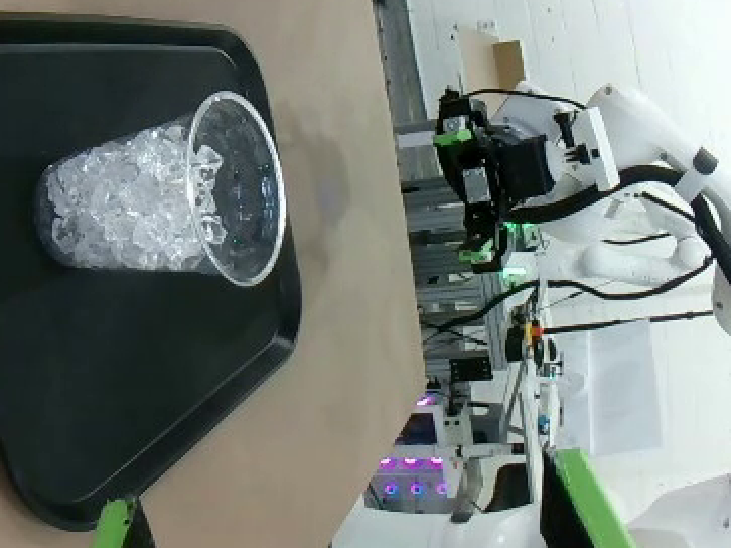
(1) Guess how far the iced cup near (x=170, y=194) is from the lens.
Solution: 31.7 cm
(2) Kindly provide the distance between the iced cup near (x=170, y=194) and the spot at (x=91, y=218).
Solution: 4.7 cm
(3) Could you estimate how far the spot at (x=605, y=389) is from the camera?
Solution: 253.0 cm
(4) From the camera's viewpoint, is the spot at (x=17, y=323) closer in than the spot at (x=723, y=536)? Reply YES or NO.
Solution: YES
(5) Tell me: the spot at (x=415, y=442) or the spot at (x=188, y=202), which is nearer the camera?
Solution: The spot at (x=188, y=202)
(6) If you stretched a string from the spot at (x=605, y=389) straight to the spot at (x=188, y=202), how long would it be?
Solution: 244.9 cm
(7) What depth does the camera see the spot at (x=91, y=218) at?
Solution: 33.2 cm
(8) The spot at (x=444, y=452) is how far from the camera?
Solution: 279.6 cm
